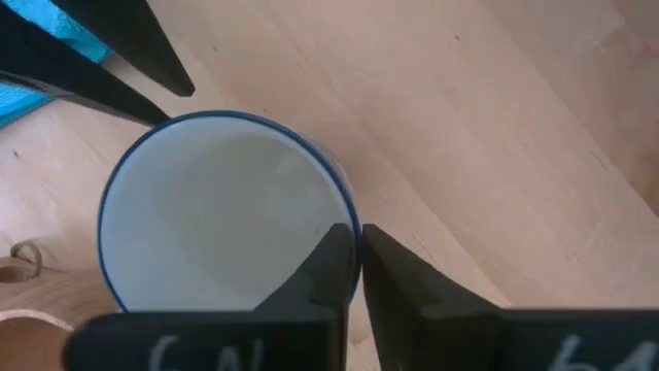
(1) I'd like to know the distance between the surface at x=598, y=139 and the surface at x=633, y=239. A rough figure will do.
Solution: ~6 centimeters
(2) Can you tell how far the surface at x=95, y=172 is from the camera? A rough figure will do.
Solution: About 22 centimeters.
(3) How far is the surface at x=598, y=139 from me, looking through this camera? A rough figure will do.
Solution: Looks like 18 centimeters.
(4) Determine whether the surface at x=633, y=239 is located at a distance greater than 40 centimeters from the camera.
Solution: no
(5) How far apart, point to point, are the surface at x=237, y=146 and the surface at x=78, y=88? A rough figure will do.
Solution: About 5 centimeters.
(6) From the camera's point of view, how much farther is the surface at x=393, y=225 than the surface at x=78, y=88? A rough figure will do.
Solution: It's 10 centimeters deeper.
